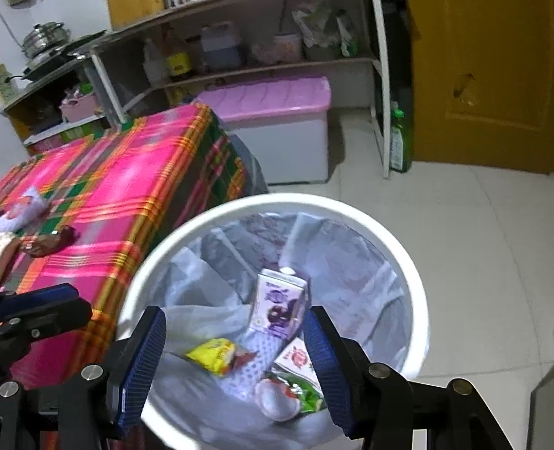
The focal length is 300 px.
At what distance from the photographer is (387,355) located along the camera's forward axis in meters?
0.227

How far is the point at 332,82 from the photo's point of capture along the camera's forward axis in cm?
127.9

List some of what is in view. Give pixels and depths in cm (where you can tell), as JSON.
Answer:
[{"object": "red-and-white box", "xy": [294, 356], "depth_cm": 31.1}, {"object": "yellow packet", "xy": [212, 354], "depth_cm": 27.3}, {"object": "brown wrapper", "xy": [47, 243], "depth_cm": 25.0}, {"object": "purple carton", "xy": [278, 305], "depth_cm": 31.9}, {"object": "pink plaid cloth", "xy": [117, 193], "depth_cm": 31.9}, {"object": "yellow door", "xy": [492, 34]}]

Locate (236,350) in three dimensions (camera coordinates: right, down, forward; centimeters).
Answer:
(-3.8, 12.7, 28.3)

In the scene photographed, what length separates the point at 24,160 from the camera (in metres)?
1.173

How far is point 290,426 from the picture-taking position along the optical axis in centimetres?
21.7

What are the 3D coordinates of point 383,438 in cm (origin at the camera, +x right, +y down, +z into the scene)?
(2.6, 4.6, 5.1)

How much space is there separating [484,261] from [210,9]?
140.4 cm

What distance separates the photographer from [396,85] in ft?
3.236

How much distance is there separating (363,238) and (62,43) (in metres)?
1.832

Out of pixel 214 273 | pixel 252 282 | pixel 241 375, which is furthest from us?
pixel 252 282

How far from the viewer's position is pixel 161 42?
1.069 metres

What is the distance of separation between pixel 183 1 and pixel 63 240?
121.3 centimetres

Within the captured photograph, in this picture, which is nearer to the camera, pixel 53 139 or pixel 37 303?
pixel 37 303

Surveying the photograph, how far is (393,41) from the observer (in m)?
0.899

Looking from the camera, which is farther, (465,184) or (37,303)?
(465,184)

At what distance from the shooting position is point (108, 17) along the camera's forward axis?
1.089 meters

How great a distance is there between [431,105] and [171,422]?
1169mm
